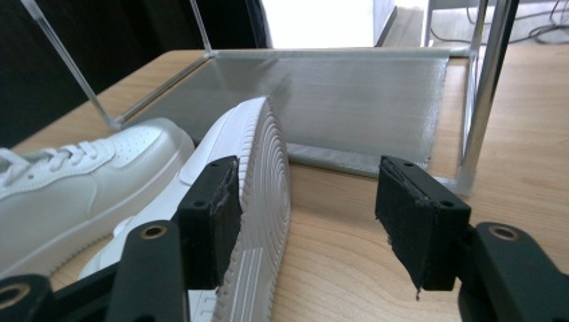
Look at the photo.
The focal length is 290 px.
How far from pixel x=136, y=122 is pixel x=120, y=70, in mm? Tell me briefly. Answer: Somewhere around 1049 millimeters.
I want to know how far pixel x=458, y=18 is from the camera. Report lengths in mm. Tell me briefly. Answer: Roughly 1948 millimeters.
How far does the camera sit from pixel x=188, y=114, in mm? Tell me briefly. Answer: Roughly 435 millimeters from the viewpoint.
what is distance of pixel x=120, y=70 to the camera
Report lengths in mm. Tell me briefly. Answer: I'd say 1304 millimeters.
